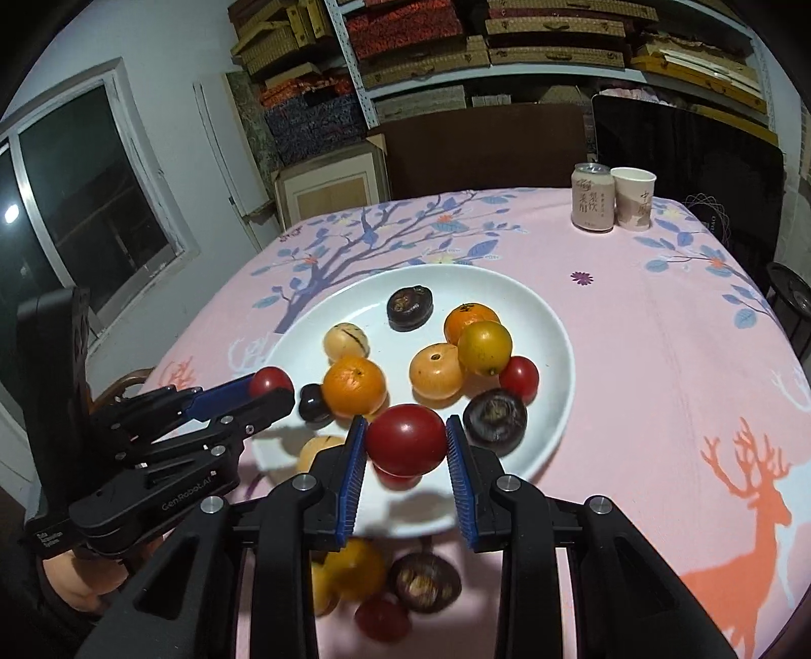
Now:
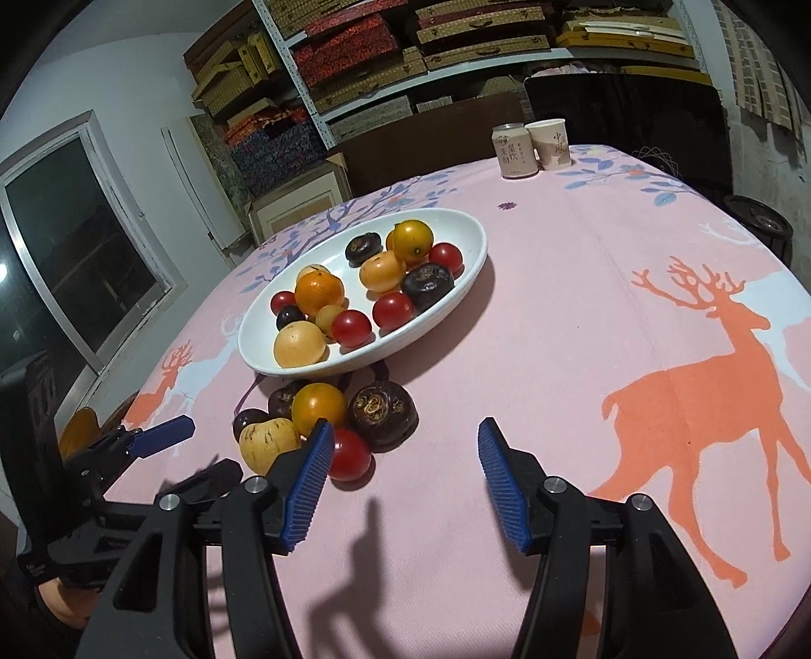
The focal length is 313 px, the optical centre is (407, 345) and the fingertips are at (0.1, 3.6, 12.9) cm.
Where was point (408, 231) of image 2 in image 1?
[484, 340]
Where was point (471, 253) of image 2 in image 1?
[548, 369]
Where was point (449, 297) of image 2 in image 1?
[522, 451]
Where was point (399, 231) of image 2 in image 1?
[472, 337]
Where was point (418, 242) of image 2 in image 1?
[495, 360]
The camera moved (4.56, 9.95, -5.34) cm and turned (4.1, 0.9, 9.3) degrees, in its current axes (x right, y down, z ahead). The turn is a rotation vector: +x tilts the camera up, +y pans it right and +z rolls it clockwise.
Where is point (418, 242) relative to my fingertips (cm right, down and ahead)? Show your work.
Match in image 1: (495, 360)
Lens distortion: small
With the camera's turn undone = (495, 360) rotated by (-4.1, -0.9, -9.3) degrees = (493, 368)
Shift in y = 368 - 242 = 126 px
Pixels from centre = 368 - 345 = 23 px
Depth = (focal length · move down - pixels from centre · move ahead) / shift = (313 · 9.95 - 23 · (-5.34)) / 126 = (3114.35 - (-122.82)) / 126 = 3237.17 / 126 = 25.7 cm
Right of the camera ≈ 1.0 cm
Down from the camera ≈ -8.8 cm
From the fingertips = (right, down, depth) - fingertips = (1.0, -8.8, 25.7) - (0.1, 3.6, 12.9) = (0.9, -12.4, 12.8) cm
Between the fingers? no
